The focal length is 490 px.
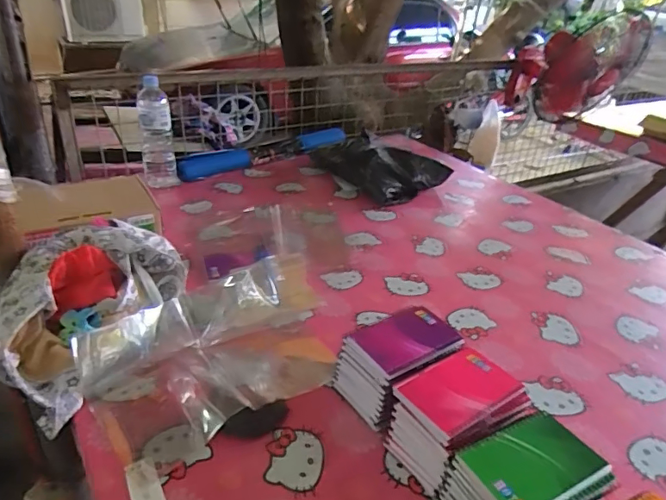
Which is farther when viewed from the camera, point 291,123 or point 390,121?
point 390,121

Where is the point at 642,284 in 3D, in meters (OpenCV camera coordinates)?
(0.617, 0.068, 0.995)

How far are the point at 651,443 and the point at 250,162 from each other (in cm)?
111.4

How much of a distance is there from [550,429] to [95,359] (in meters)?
0.571

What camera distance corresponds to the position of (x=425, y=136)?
185.4cm

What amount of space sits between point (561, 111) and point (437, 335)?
1.647 meters

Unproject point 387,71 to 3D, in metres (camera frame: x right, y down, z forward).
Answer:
(0.183, -0.604, 1.667)

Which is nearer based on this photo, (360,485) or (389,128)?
(360,485)

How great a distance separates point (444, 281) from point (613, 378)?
1.044 feet

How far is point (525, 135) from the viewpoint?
88.58 inches

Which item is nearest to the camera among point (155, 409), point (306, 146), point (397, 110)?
point (155, 409)

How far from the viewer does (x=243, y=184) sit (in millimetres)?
1303

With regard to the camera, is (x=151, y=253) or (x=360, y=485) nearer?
(x=360, y=485)

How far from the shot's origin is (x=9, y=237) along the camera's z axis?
2.259ft

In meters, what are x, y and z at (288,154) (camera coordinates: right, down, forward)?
(-0.137, -0.290, 1.488)

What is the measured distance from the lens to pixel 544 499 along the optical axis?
45.7 centimetres

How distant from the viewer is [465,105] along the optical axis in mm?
1924

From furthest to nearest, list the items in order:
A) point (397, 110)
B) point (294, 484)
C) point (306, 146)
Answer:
point (397, 110), point (306, 146), point (294, 484)

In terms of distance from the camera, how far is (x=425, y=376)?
0.574m

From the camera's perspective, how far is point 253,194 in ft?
4.115

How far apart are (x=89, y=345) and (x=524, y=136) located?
209.5cm

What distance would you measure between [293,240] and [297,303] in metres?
0.262

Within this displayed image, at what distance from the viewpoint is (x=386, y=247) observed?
1.067 meters
